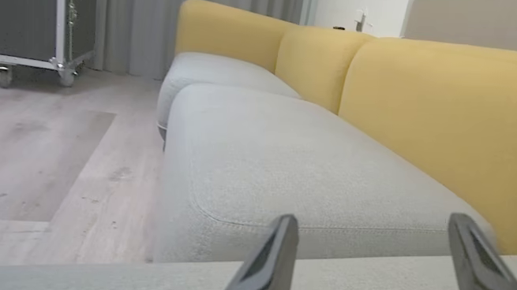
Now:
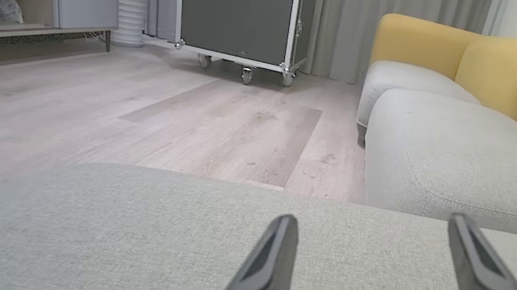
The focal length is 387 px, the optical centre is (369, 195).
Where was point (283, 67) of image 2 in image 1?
[55, 63]
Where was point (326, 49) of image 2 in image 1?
[120, 40]
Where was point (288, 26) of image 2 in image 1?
[55, 12]
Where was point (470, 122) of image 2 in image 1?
[277, 119]
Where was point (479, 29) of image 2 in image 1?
[296, 19]
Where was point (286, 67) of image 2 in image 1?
[60, 63]
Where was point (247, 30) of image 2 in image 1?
out of view
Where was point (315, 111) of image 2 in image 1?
[105, 115]
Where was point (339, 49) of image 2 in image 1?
[138, 40]
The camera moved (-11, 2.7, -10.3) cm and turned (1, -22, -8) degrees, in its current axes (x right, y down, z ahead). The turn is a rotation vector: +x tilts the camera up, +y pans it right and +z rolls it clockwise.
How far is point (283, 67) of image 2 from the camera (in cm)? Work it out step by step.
Match in image 1: (55, 63)
Lens distortion: too large to triangulate
Depth by eye ≈ 247.5 cm
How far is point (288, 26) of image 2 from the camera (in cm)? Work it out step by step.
Match in image 1: (55, 12)
Lens distortion: too large to triangulate
Depth by eye ≈ 238.7 cm
